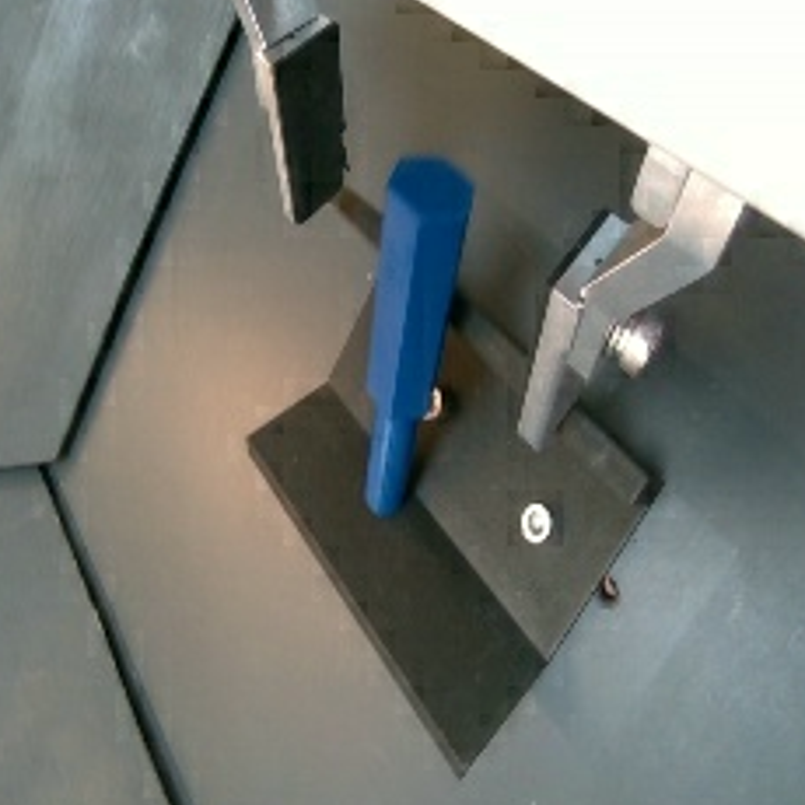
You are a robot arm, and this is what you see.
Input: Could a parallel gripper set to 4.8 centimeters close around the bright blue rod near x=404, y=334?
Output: yes
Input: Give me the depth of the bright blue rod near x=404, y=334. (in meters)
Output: I'd estimate 0.145 meters.
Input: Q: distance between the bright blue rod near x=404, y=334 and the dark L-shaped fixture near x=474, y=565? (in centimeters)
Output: I'd say 7.9 centimeters.
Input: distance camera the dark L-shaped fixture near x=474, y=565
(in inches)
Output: Around 7.6 inches.
